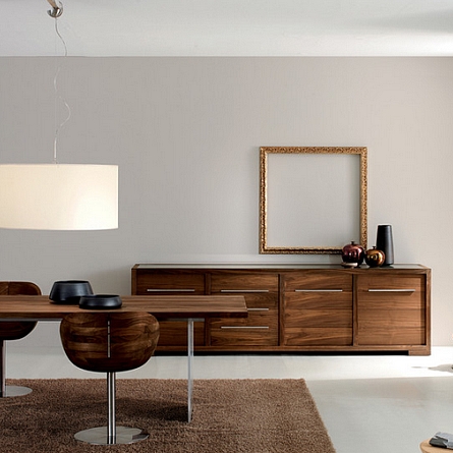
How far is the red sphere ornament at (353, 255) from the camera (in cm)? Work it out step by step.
Endpoints: (353, 241), (353, 265)
True size ≈ 19.3 cm
Size in the image = 265 − 241 = 24 px
Focal length ≈ 870 px
Distance from the camera = focal length × true size / size in the image = 870 × 19.3 / 24 = 699.6 cm
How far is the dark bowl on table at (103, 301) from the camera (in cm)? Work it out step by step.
Endpoints: (79, 302), (122, 302)
True size ≈ 23.4 cm
Size in the image = 122 − 79 = 43 px
Distance from the camera = focal length × true size / size in the image = 870 × 23.4 / 43 = 473.4 cm
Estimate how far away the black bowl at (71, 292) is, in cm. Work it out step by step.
Endpoints: (49, 293), (93, 293)
True size ≈ 25.0 cm
Size in the image = 93 − 49 = 44 px
Distance from the camera = focal length × true size / size in the image = 870 × 25.0 / 44 = 494.3 cm
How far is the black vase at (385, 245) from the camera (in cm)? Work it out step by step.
Endpoints: (382, 224), (386, 266)
True size ≈ 34.3 cm
Size in the image = √((386 − 382)² + (266 − 224)²) = 42 px
Distance from the camera = focal length × true size / size in the image = 870 × 34.3 / 42 = 710.5 cm
